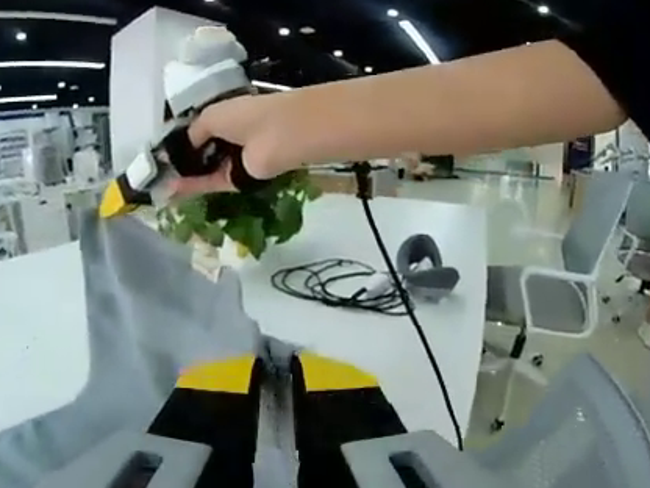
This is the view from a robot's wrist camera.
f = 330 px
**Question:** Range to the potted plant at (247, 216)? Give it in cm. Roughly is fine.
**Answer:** 69 centimetres.

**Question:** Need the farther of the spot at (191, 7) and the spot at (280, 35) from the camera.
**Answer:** The spot at (280, 35).

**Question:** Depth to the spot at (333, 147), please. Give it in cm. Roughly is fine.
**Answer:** 21 centimetres.

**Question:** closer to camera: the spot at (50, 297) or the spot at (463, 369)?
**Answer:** The spot at (463, 369).

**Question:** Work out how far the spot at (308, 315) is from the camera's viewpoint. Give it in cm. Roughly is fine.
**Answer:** 61 centimetres.

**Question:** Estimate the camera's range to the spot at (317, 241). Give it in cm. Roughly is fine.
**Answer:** 103 centimetres.

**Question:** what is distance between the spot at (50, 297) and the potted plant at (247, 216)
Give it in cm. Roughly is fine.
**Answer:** 50 centimetres.

